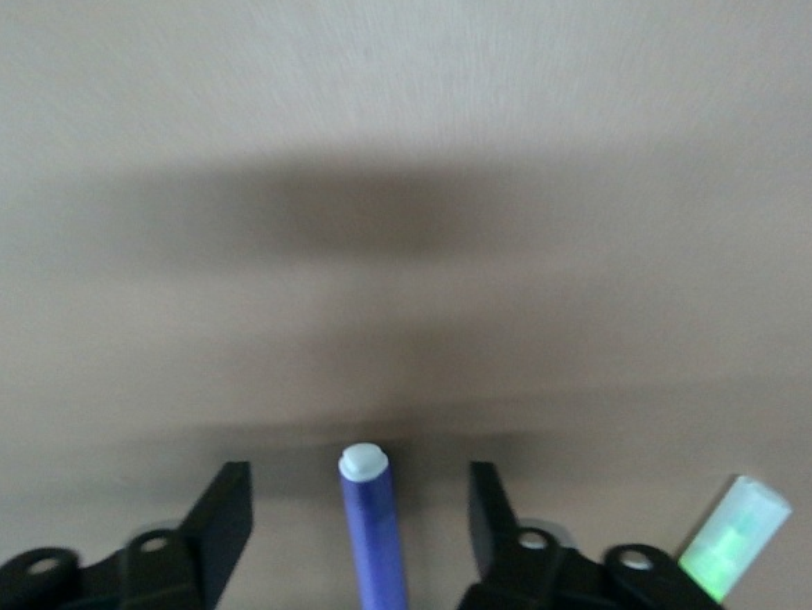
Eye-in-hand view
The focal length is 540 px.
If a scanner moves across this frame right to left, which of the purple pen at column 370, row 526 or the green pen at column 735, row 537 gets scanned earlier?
the green pen

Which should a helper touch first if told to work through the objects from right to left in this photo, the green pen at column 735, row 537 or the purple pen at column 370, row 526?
the green pen

